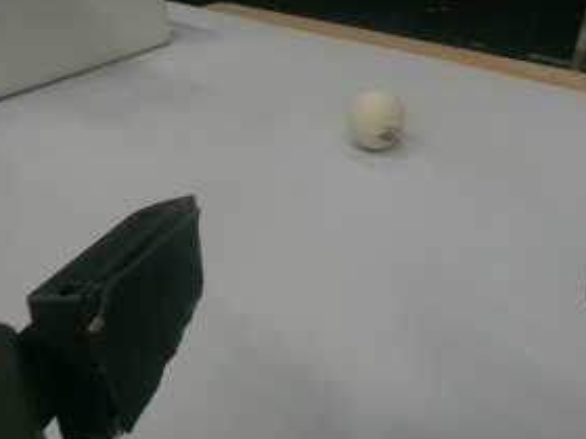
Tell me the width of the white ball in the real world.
Roughly 3.7 cm.
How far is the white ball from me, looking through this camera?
Roughly 29.2 cm.
